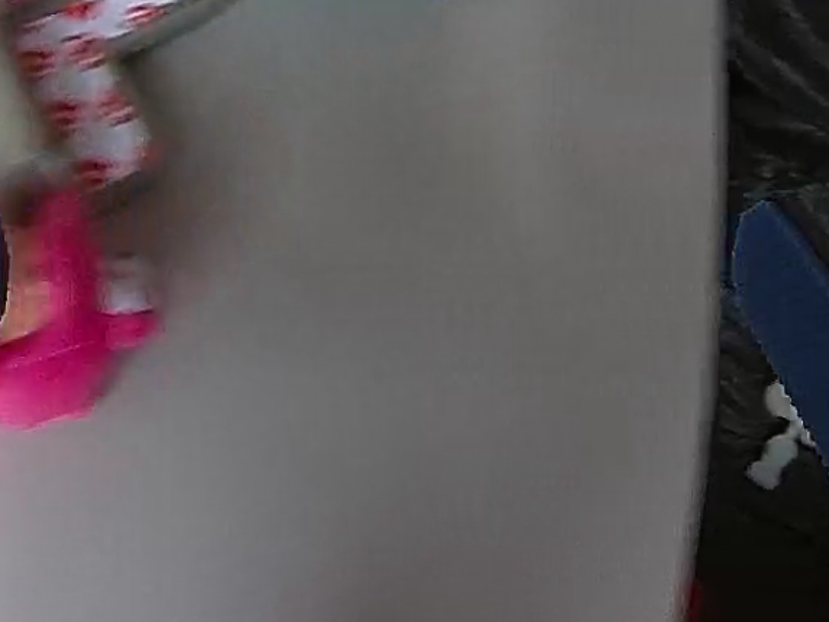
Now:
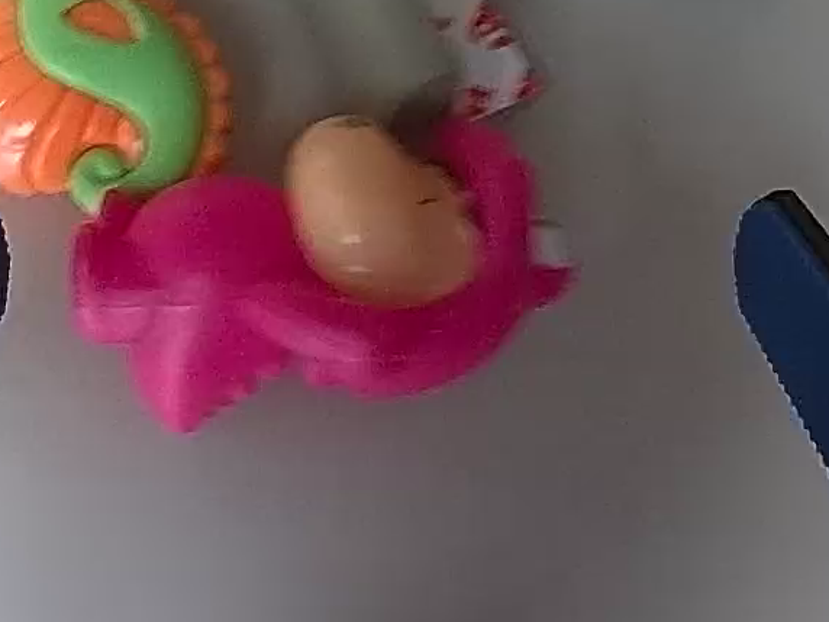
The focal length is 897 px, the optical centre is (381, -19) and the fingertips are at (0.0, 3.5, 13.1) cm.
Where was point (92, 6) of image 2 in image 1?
out of view
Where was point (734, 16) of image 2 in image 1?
[379, 65]
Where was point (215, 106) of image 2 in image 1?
out of view
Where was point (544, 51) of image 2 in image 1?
[178, 120]
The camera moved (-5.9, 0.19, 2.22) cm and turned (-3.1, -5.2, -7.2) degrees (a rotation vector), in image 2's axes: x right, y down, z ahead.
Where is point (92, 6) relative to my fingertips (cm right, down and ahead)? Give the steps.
Match in image 1: out of view, so can't triangulate
Estimated depth ≈ 13.9 cm
Right of the camera ≈ -4.7 cm
Down from the camera ≈ 0.4 cm
From the fingertips = (right, down, depth) - fingertips = (-4.7, 0.4, 13.9) - (0.0, 3.5, 13.1) = (-4.7, -3.1, 0.8) cm
Between the fingers? no
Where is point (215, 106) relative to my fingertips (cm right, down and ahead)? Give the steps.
Match in image 1: out of view, so can't triangulate
Estimated depth ≈ 14.1 cm
Right of the camera = (x - centre x) * depth / focal length = (215 - 381) * 14.1 / 897 = -2.6 cm
Down from the camera = (y - centre y) * depth / focal length = (106 - (-19)) * 14.1 / 897 = 2.0 cm
From the fingertips = (right, down, depth) - fingertips = (-2.6, 2.0, 14.1) - (0.0, 3.5, 13.1) = (-2.6, -1.5, 1.0) cm
Between the fingers? maybe
